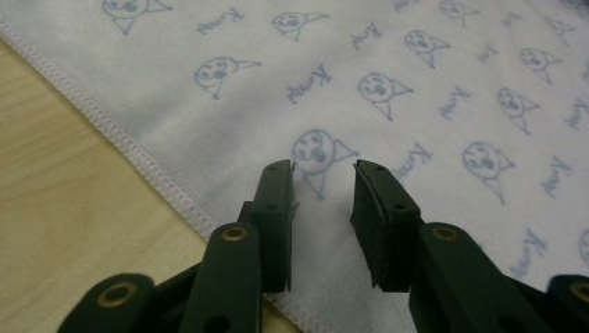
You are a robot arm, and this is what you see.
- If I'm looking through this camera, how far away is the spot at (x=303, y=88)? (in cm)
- Around 14.1 cm
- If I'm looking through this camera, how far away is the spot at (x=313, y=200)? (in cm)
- Around 10.4 cm
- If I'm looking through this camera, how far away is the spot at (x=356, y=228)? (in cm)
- Around 9.7 cm
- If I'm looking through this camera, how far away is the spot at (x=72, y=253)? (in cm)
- Around 9.8 cm
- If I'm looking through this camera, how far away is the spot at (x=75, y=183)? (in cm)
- Around 10.8 cm
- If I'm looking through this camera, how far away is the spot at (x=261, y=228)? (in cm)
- Around 7.2 cm
